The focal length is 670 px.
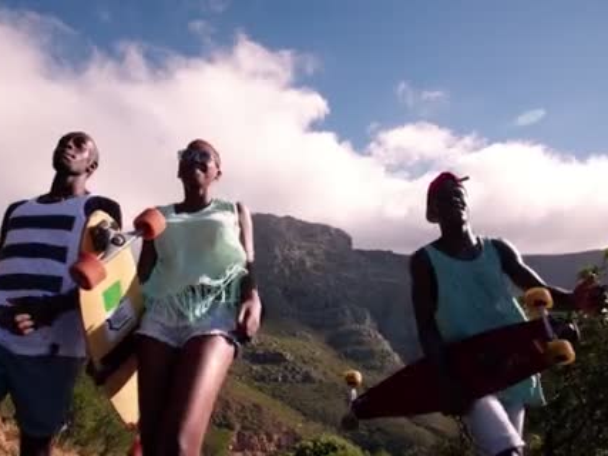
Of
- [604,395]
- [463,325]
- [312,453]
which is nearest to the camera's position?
[463,325]

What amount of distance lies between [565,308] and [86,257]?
2.52 meters

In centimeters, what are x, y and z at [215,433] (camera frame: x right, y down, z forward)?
(-311, 723, 2349)

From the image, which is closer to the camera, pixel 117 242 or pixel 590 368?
pixel 117 242

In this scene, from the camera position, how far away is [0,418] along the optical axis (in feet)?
31.6

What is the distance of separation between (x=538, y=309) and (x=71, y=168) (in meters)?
2.67

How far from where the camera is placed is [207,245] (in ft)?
11.5

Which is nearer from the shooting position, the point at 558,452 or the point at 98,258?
the point at 98,258

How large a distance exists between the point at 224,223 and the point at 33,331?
1119mm

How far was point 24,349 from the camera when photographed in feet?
10.9

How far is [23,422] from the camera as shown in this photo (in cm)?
335

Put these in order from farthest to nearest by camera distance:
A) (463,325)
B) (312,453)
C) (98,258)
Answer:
(312,453) → (463,325) → (98,258)

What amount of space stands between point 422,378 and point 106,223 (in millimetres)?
1903

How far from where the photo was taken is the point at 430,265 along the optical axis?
386 centimetres

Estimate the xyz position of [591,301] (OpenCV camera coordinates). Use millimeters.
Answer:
(1437, 368, 3486)

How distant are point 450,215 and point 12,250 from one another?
2.48 meters

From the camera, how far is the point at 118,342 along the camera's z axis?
3475 mm

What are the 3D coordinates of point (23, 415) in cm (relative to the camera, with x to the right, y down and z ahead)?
(-143, 96, 334)

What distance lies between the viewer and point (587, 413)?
51.6 feet

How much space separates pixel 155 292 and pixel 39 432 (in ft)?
3.06

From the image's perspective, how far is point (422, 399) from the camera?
12.2 feet

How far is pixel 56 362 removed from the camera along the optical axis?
11.2ft

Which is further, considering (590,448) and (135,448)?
(590,448)
